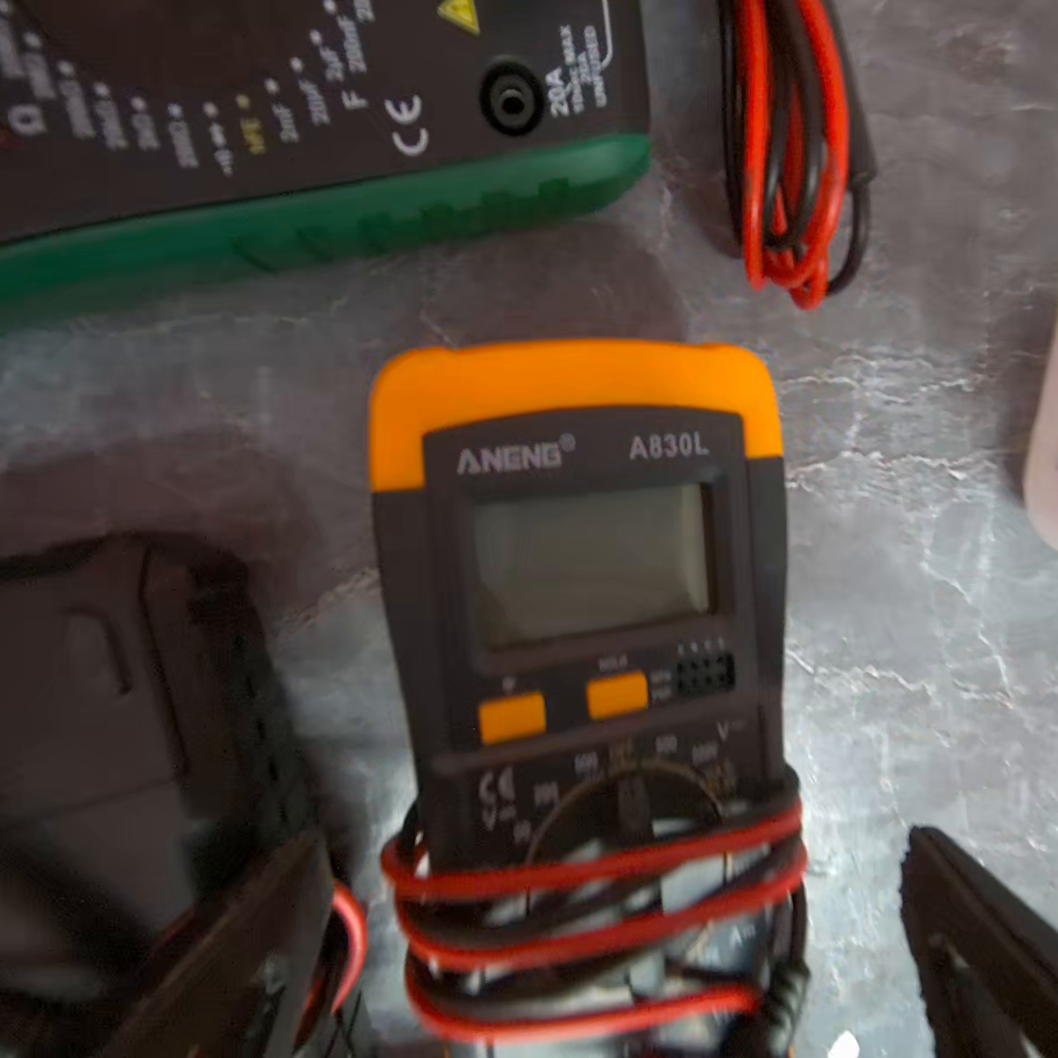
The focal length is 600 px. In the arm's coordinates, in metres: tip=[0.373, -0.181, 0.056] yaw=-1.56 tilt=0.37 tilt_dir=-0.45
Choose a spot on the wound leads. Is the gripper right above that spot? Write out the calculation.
Wound leads: pixel (610, 930)
Where the gripper would land: (611, 861)
Error right in the image ≈ -0.001 m
Error up in the image ≈ -0.006 m
Image right, in the arm's axes = (cos(yaw), sin(yaw)) = (cos(-1.56), sin(-1.56)) = (0.011, -1.000)
Image up, in the arm's axes = (-sin(yaw), cos(yaw)) = (1.000, 0.011)
Move = error right · image right + error up · image up = -0.001 · (0.011, -1.000) + (-0.006) · (1.000, 0.011) = (-0.006, 0.001) m
Target = tip + move = (0.373, -0.181) + (-0.006, 0.001) = (0.367, -0.180) m
Distance to move = √((-0.006)² + 0.001²) = 0.006 m
Lined up (within 0.02 m)? 0.006 < 0.02, so yes
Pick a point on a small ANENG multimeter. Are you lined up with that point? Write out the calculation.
Small ANENG multimeter: pixel (576, 549)
Where the gripper would land: (611, 861)
Error right in the image ≈ -0.004 m
Error up in the image ≈ 0.047 m
Image right, in the arm's axes = (cos(yaw), sin(yaw)) = (cos(-1.56), sin(-1.56)) = (0.011, -1.000)
Image up, in the arm's axes = (-sin(yaw), cos(yaw)) = (1.000, 0.011)
Move = error right · image right + error up · image up = -0.004 · (0.011, -1.000) + 0.047 · (1.000, 0.011) = (0.047, 0.005) m
Target = tip + move = (0.373, -0.181) + (0.047, 0.005) = (0.420, -0.176) m
Distance to move = √(0.047² + 0.005²) = 0.047 m
Lined up (within 0.02 m)? 0.047 ≥ 0.02, so no
